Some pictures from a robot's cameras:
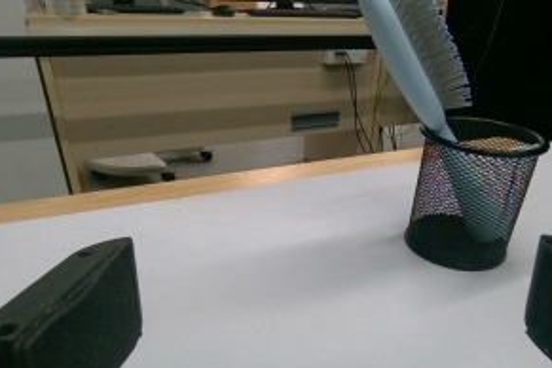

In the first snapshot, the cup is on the right.
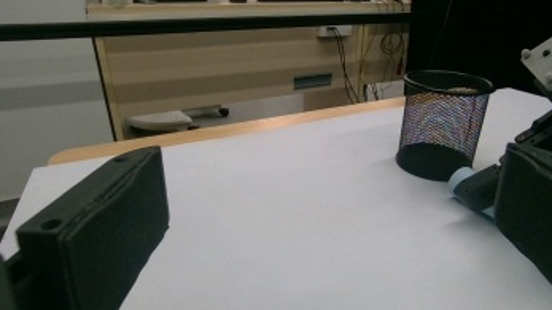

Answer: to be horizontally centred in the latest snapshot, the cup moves left.
